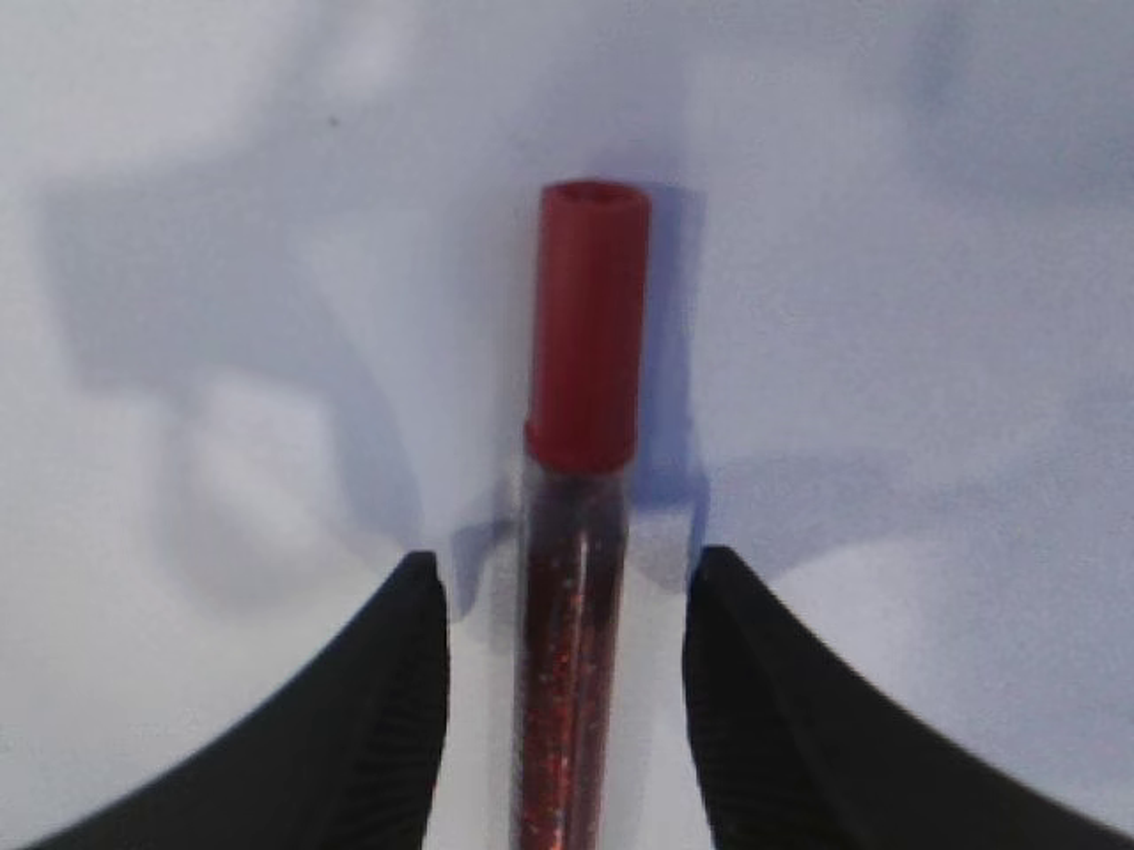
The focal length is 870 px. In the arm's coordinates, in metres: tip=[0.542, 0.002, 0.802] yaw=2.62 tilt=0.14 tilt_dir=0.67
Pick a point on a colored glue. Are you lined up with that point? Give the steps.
Colored glue: at (578, 533)
Going straight down, the gripper lands at: (562, 575)
Error right in the picture ≈ 0.002 m
Error up in the picture ≈ 0.012 m
Picture right, in the arm's axes = (cos(yaw), sin(yaw)) = (cos(2.62), sin(2.62)) = (-0.867, 0.498)
Picture up, in the arm's axes = (-sin(yaw), cos(yaw)) = (-0.498, -0.867)
Move = error right × picture right + error up × picture up = 0.002 × (-0.867, 0.498) + 0.012 × (-0.498, -0.867) = (-0.008, -0.009) m
New position = tip + move = (0.542, 0.002) + (-0.008, -0.009) = (0.534, -0.007) m
Length of the move = √((-0.008)² + (-0.009)²) = 0.012 m
Lined up (within 0.02 m)? 0.012 < 0.02, so yes
